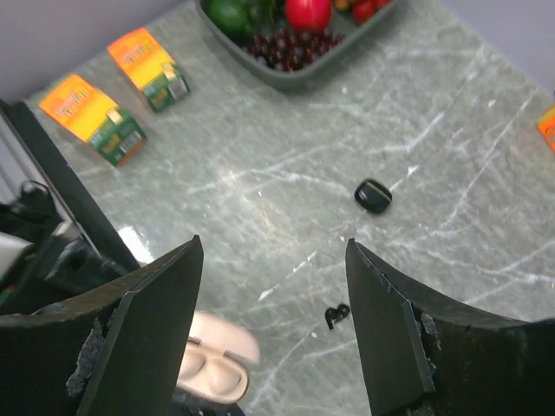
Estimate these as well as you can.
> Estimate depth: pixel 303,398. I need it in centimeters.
44.5
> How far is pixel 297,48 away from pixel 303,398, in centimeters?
51.3
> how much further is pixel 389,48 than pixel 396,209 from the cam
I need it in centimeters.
8.7
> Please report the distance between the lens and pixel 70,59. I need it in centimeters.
59.9
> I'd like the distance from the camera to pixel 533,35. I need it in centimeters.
55.1
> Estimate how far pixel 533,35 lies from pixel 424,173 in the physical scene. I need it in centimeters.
29.3
